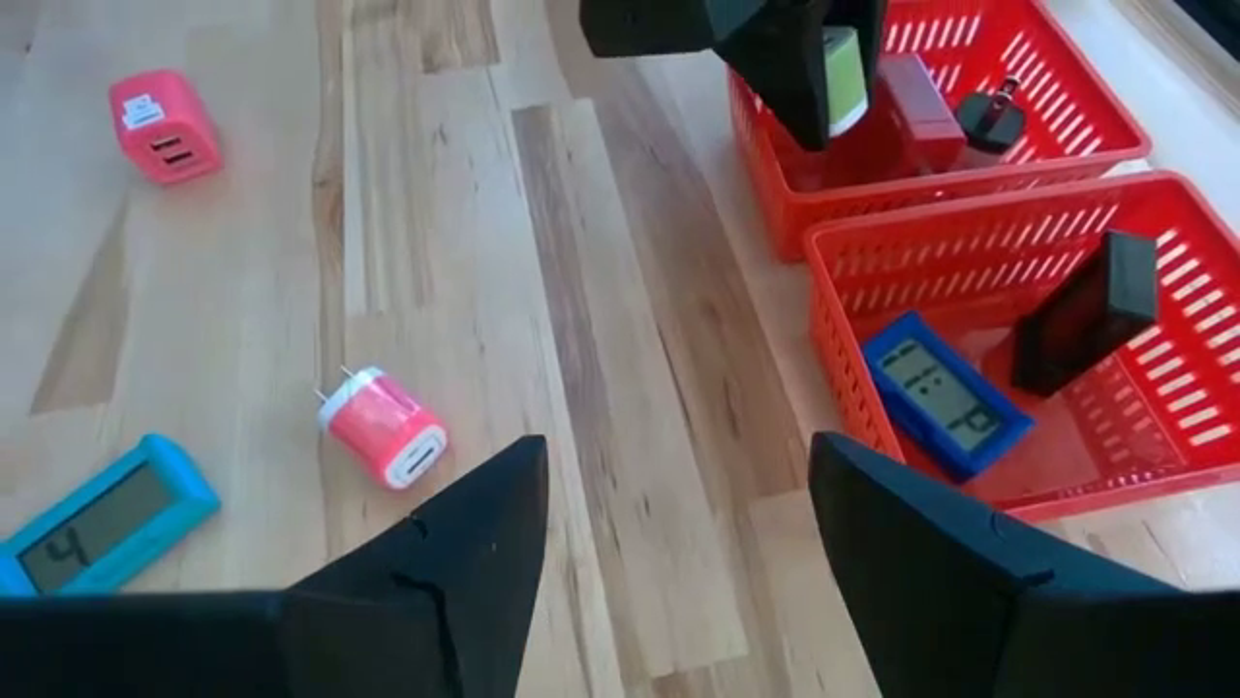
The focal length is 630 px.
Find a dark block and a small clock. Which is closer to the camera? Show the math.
Dark block: pixel (1085, 309), depth ≈ 21.7 cm
Small clock: pixel (942, 396), depth ≈ 23.9 cm
Compare the depths: 21.7 < 23.9
Closer to the camera: dark block
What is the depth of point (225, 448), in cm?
24.5
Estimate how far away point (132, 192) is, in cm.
30.8
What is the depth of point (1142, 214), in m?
0.24
